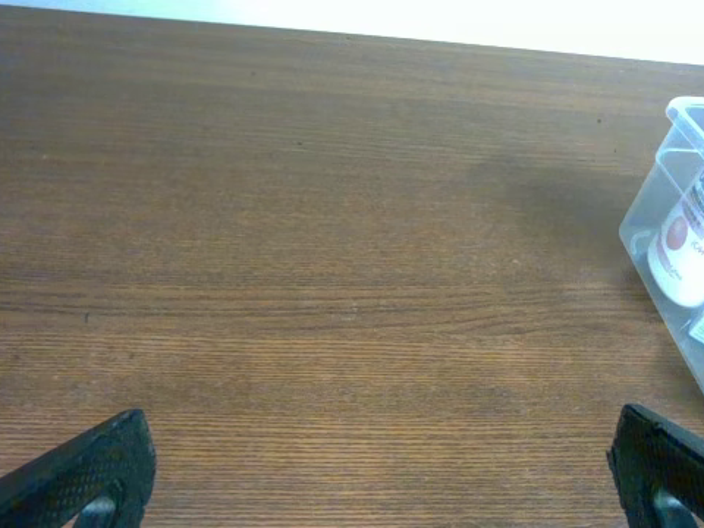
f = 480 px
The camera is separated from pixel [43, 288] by 28.3 cm.
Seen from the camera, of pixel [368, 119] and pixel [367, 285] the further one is pixel [368, 119].
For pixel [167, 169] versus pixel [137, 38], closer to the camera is pixel [167, 169].
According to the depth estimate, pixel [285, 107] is 43.4 cm from the camera.
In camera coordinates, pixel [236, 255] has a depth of 30.7 cm.
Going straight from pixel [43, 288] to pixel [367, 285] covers 18.6 cm.
